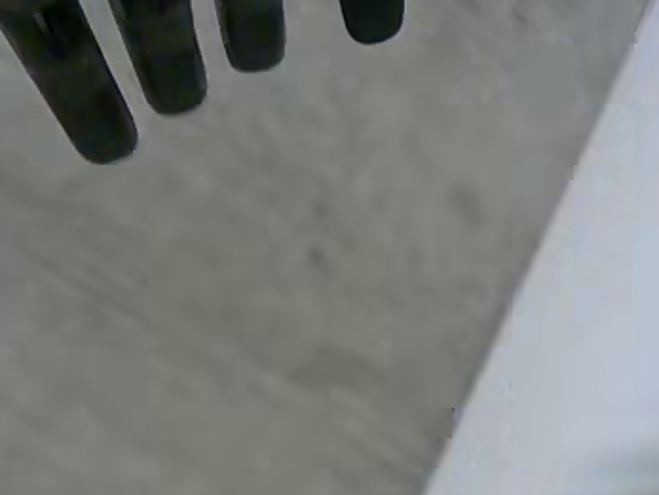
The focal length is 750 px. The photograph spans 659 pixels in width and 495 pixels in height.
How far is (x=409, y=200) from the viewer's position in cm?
59.7

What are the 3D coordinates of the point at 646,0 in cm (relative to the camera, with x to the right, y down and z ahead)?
(31.9, -24.8, 74.8)

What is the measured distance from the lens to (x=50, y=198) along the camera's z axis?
0.53m

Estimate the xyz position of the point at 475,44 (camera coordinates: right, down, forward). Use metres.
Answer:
(0.130, -0.178, 0.670)

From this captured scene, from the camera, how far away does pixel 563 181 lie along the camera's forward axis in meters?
0.64

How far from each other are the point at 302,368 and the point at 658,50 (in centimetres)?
40.2

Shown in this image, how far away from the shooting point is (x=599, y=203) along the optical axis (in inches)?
21.10

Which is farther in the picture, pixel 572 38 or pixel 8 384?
pixel 572 38

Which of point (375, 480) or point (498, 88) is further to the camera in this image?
point (498, 88)

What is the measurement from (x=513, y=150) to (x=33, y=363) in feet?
1.35

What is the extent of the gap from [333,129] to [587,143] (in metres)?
0.24

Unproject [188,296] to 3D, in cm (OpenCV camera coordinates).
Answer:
(-9.6, 3.5, 52.5)

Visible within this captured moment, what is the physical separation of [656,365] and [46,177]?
1.343ft

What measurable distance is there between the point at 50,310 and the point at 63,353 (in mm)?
31

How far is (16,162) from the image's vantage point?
1.738 feet

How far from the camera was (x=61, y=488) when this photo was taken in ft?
1.51

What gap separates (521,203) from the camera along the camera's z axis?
62.3 cm

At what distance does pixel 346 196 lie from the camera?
58.3 centimetres

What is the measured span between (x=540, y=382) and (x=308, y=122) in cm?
27.6

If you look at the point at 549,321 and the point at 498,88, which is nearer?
the point at 549,321

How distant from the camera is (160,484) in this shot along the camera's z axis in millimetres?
476
